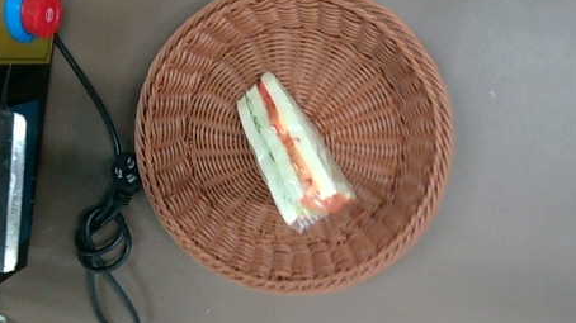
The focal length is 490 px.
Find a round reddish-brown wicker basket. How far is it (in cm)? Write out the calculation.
Position in the image: (410, 198)
Endpoints: (135, 137), (453, 137)
Span in the image = 453 - 135 = 318 px
Physical span ≈ 29.2 cm
Distance = focal length · physical span / span in the image = 490 · 29.2 / 318 = 45.0 cm
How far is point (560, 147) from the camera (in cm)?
49.4
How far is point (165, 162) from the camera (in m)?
0.484
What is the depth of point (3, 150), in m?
0.422
